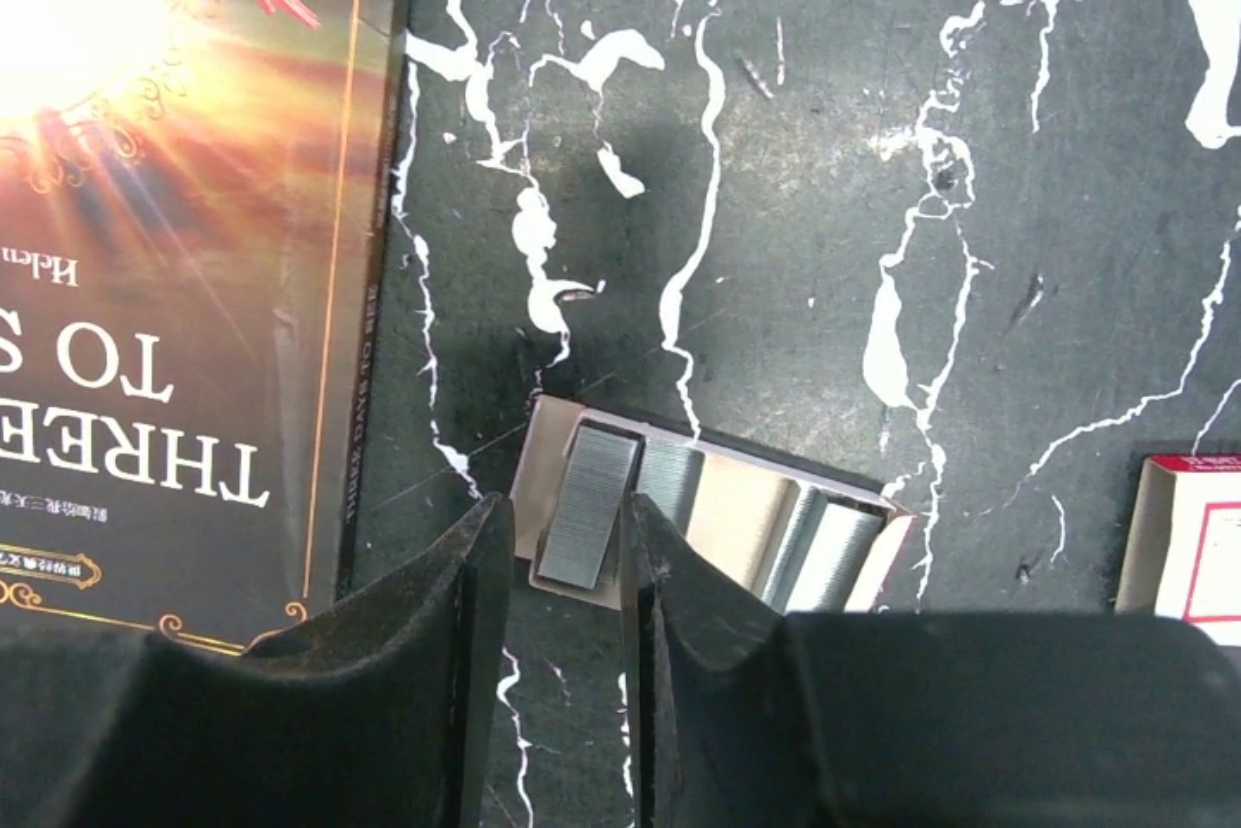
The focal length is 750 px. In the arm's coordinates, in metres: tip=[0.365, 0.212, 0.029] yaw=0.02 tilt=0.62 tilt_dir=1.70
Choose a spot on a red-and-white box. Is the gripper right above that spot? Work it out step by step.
Red-and-white box: pixel (1240, 544)
Going straight down, the gripper lands at: (566, 495)
Gap right in the picture ≈ 0.135 m
Gap up in the picture ≈ -0.007 m
Picture right, in the arm's axes = (cos(yaw), sin(yaw)) = (cos(0.02), sin(0.02)) = (1.000, 0.020)
Picture up, in the arm's axes = (-sin(yaw), cos(yaw)) = (-0.020, 1.000)
Move = gap right × picture right + gap up × picture up = 0.135 × (1.000, 0.020) + (-0.007) × (-0.020, 1.000) = (0.135, -0.004) m
Target = tip + move = (0.365, 0.212) + (0.135, -0.004) = (0.500, 0.208) m
Length of the move = √(0.135² + (-0.004)²) = 0.135 m
Lined up (within 0.02 m)? 0.135 ≥ 0.02, so no
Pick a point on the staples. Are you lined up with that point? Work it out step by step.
Staples: pixel (590, 504)
Going straight down, the gripper lands at: (566, 495)
Gap right in the picture ≈ 0.005 m
Gap up in the picture ≈ -0.002 m
Picture right, in the arm's axes = (cos(yaw), sin(yaw)) = (cos(0.02), sin(0.02)) = (1.000, 0.020)
Picture up, in the arm's axes = (-sin(yaw), cos(yaw)) = (-0.020, 1.000)
Move = gap right × picture right + gap up × picture up = 0.005 × (1.000, 0.020) + (-0.002) × (-0.020, 1.000) = (0.005, -0.002) m
Target = tip + move = (0.365, 0.212) + (0.005, -0.002) = (0.370, 0.210) m
Length of the move = √(0.005² + (-0.002)²) = 0.005 m
Lined up (within 0.02 m)? 0.005 < 0.02, so yes
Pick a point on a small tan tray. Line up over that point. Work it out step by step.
Small tan tray: pixel (740, 509)
Going straight down, the gripper lands at: (566, 495)
Gap right in the picture ≈ 0.036 m
Gap up in the picture ≈ -0.004 m
Picture right, in the arm's axes = (cos(yaw), sin(yaw)) = (cos(0.02), sin(0.02)) = (1.000, 0.020)
Picture up, in the arm's axes = (-sin(yaw), cos(yaw)) = (-0.020, 1.000)
Move = gap right × picture right + gap up × picture up = 0.036 × (1.000, 0.020) + (-0.004) × (-0.020, 1.000) = (0.036, -0.003) m
Target = tip + move = (0.365, 0.212) + (0.036, -0.003) = (0.401, 0.209) m
Length of the move = √(0.036² + (-0.003)²) = 0.036 m
Lined up to begin with (within 0.02 m)? 0.036 ≥ 0.02, so no
